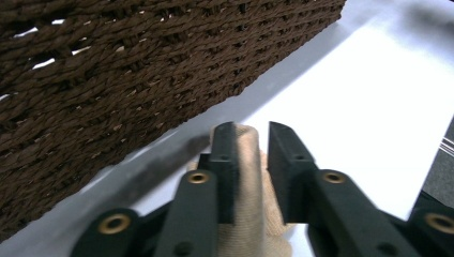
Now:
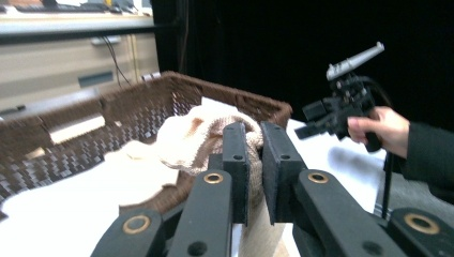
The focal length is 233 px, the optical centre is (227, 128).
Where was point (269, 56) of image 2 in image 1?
out of view
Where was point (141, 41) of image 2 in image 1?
out of view
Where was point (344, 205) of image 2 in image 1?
on the gripper
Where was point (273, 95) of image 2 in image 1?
out of view
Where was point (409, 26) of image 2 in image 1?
out of view
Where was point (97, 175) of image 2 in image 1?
out of view
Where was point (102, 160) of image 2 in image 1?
out of view
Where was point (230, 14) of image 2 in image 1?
out of view
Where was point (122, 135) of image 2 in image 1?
out of view
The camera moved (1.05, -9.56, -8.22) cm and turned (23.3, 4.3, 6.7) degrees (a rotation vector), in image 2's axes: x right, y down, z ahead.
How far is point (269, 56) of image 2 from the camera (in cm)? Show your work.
Match in image 1: out of view, so can't triangulate
Depth by eye ≈ 140.4 cm
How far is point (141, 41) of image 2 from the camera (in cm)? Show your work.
Match in image 1: out of view, so can't triangulate
Depth by eye ≈ 167.5 cm
